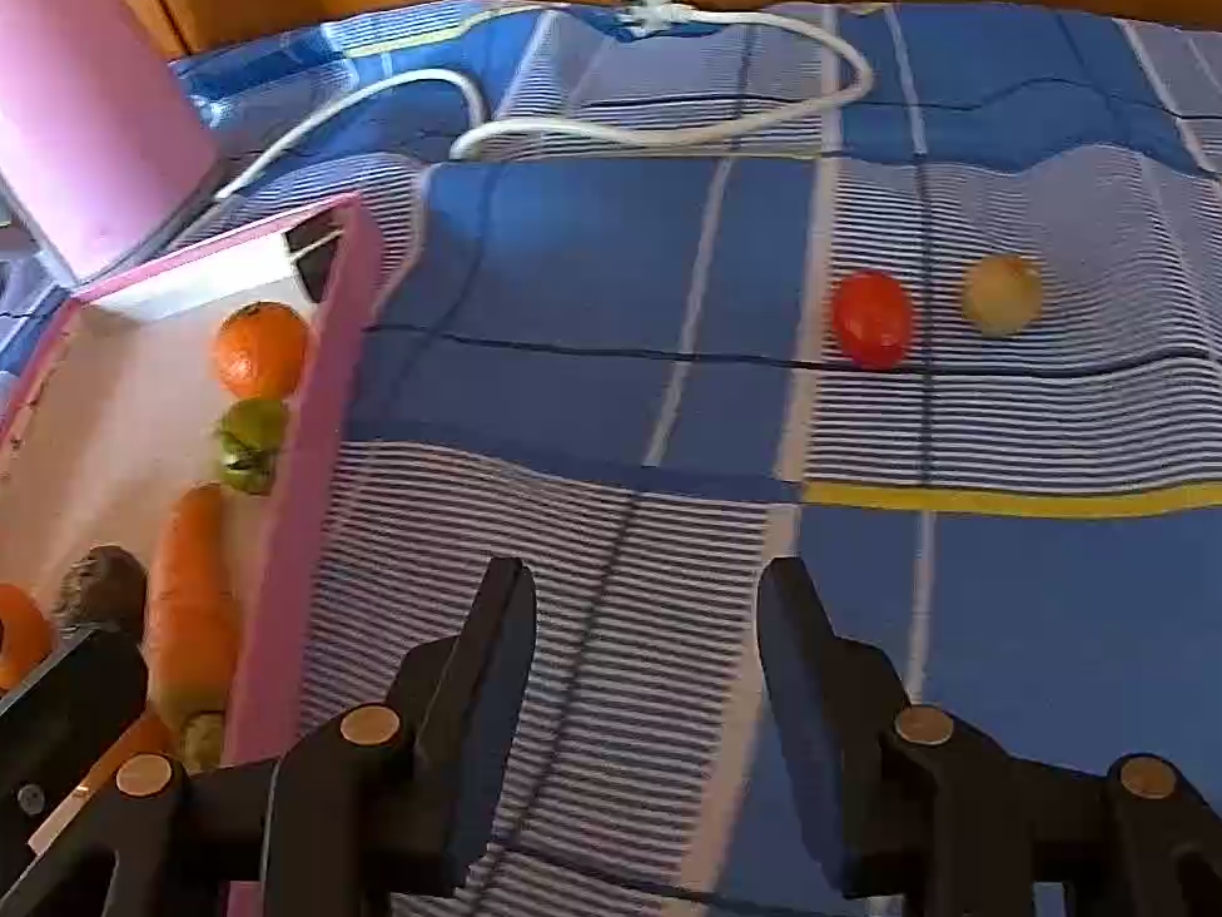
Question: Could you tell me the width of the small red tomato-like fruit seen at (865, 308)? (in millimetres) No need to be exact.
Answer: ~25 millimeters

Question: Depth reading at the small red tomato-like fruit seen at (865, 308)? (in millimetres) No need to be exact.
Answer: ~217 millimeters

